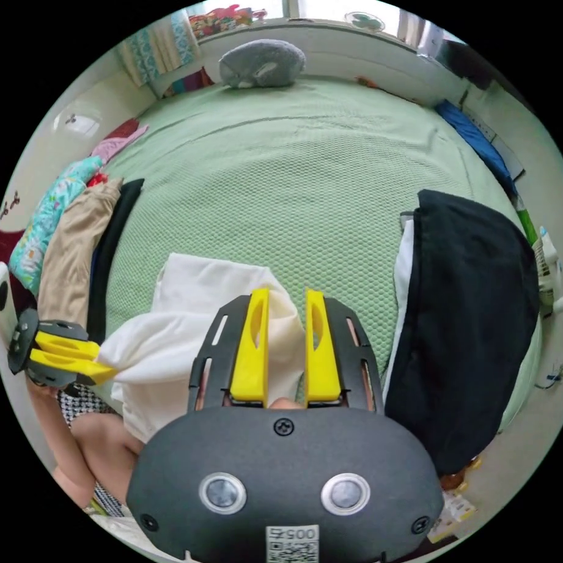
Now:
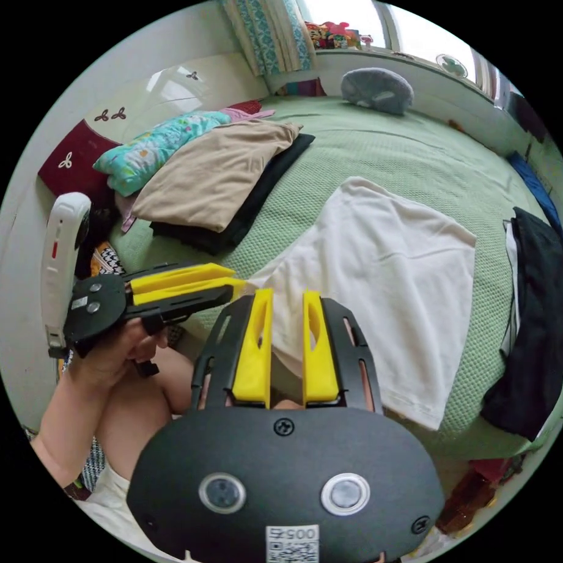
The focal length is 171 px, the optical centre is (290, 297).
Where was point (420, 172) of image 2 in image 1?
[256, 181]
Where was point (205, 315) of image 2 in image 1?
[113, 405]
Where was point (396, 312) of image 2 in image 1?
hidden
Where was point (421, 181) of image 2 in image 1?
[251, 200]
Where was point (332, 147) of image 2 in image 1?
[159, 186]
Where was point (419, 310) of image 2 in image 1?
hidden
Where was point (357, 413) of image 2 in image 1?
on the gripper
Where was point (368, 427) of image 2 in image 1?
on the gripper
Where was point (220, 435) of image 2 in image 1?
on the gripper
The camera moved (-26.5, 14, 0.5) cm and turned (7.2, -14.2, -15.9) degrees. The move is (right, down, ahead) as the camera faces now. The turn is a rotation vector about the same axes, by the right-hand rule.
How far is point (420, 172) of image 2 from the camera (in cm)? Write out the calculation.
Same point in image 1: (256, 181)
Lens distortion: too large to triangulate
Estimated depth ≈ 28.5 cm
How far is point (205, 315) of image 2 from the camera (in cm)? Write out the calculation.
Same point in image 1: (113, 405)
Lens distortion: too large to triangulate
Estimated depth ≈ 29.3 cm
